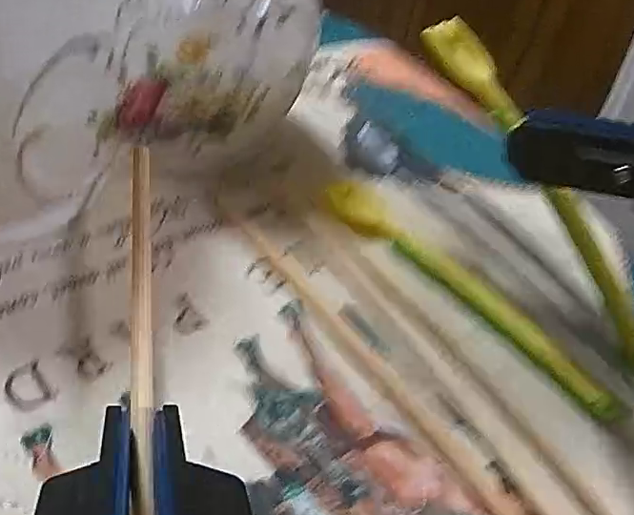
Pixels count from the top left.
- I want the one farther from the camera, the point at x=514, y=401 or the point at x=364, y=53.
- The point at x=364, y=53
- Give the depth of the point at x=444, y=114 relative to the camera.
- Approx. 0.312m
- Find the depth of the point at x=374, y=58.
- Approx. 0.336m
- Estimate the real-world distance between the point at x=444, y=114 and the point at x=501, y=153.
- Approx. 0.037m
